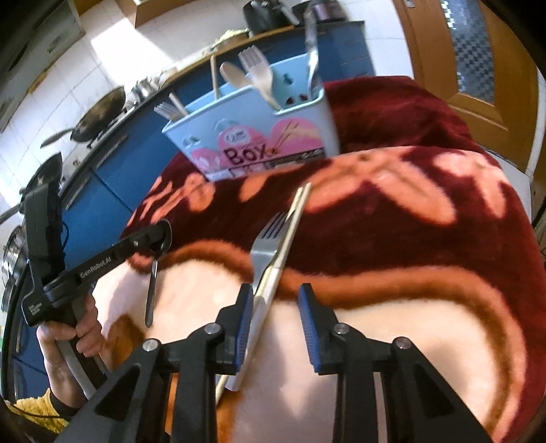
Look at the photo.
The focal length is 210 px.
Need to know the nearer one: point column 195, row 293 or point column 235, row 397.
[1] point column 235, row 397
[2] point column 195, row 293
1
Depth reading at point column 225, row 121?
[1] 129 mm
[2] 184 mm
2
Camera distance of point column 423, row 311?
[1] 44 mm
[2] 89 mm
2
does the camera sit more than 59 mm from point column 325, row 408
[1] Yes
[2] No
1
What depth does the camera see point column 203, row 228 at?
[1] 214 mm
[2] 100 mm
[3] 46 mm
1
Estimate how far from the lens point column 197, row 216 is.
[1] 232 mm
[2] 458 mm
1
